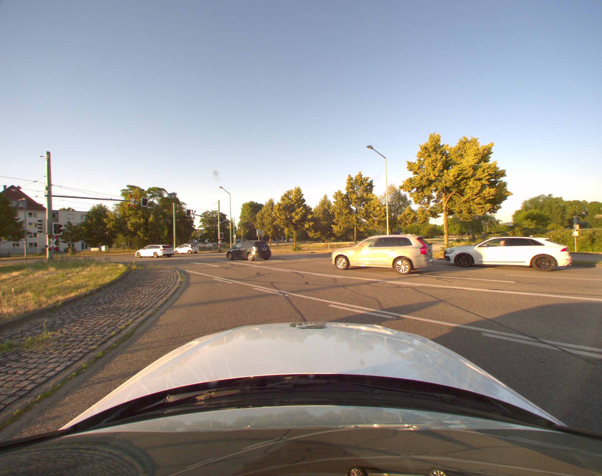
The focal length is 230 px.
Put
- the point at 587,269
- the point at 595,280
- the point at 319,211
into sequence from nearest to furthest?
1. the point at 595,280
2. the point at 587,269
3. the point at 319,211

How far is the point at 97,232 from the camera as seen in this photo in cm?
4479

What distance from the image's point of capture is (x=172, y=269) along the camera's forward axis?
12176mm

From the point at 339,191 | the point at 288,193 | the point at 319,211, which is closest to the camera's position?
the point at 339,191

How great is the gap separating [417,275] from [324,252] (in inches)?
710

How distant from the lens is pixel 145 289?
22.6ft

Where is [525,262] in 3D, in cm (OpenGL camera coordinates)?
(1055, -121, -1081)

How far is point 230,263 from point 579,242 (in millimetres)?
29734

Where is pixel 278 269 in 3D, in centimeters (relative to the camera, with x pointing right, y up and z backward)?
(-139, -172, -1187)

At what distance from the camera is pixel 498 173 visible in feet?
58.3

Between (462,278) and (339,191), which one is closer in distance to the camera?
(462,278)

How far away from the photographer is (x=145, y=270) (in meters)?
11.9

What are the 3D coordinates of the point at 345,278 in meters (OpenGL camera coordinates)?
(1.59, -1.64, -8.94)

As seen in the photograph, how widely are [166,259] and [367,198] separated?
2218cm

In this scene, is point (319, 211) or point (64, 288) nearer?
point (64, 288)

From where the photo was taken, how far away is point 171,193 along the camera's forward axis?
50317 mm

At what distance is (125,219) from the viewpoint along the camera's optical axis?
126 ft

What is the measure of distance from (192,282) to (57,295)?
343 cm

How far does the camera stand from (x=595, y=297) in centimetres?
561

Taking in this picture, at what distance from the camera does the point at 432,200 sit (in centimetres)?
2038

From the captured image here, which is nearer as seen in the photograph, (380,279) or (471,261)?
(380,279)

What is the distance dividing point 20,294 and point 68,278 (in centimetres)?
310

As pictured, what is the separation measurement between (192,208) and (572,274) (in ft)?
118
